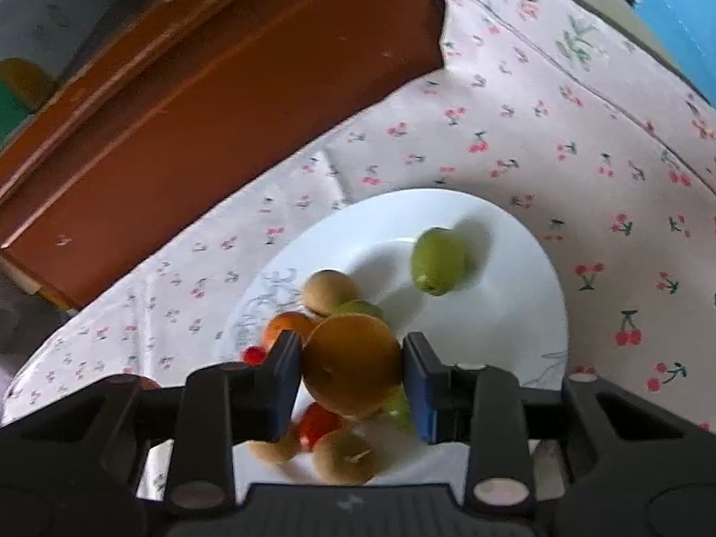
> The white plate near column 507, row 317 is the target. Which way does the cloth near column 703, row 264 have to move in the image to reach it, right or left?
Left
> To end up at the cloth near column 703, row 264, should the green fruit near column 438, row 261 be nudged left or right?
Right
> Compared with 5 centimetres, is the green fruit near column 438, row 261 narrower?
Yes
